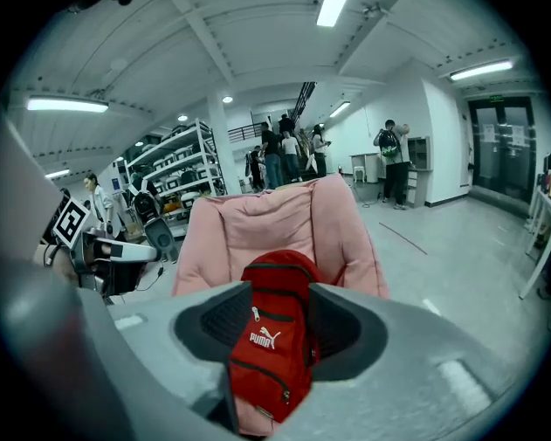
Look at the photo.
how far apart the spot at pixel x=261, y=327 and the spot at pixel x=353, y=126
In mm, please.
4928 millimeters.
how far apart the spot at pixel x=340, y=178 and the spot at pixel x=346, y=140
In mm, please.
4698 millimeters.
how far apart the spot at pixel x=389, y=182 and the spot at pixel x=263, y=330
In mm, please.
3055 millimeters.
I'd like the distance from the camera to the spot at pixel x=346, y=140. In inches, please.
147.4 inches.
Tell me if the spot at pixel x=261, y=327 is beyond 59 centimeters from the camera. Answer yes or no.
No.
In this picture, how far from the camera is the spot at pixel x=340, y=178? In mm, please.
449 millimeters.
